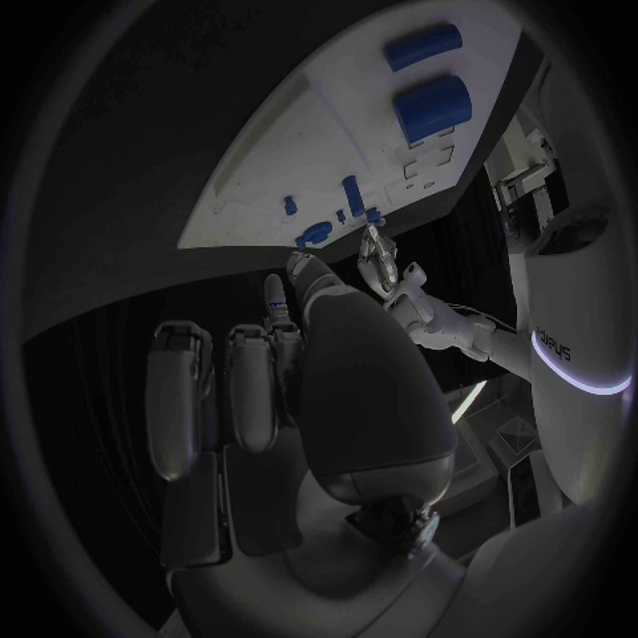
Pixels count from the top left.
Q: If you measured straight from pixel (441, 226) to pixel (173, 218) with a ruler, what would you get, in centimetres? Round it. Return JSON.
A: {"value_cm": 158}
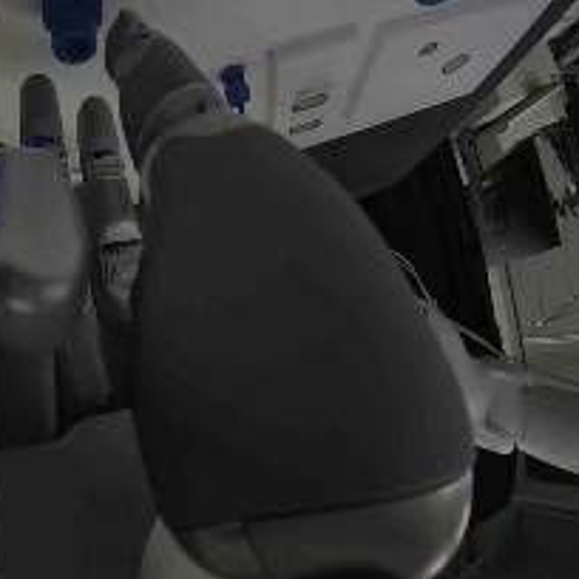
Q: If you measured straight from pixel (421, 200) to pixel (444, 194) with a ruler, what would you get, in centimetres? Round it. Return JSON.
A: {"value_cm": 11}
